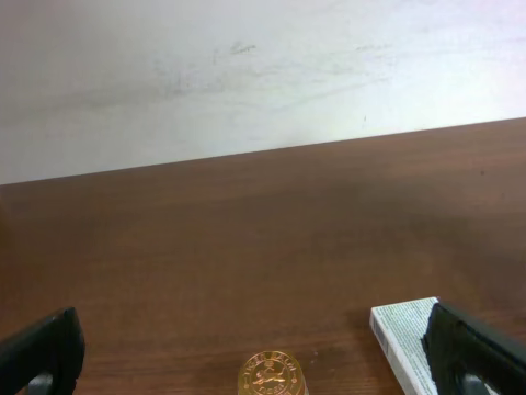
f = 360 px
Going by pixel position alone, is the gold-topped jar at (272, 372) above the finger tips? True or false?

False

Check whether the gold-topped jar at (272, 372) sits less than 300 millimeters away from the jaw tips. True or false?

True

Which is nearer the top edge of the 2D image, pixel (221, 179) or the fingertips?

Pixel (221, 179)

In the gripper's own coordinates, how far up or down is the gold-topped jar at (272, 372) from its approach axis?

110 millimeters down

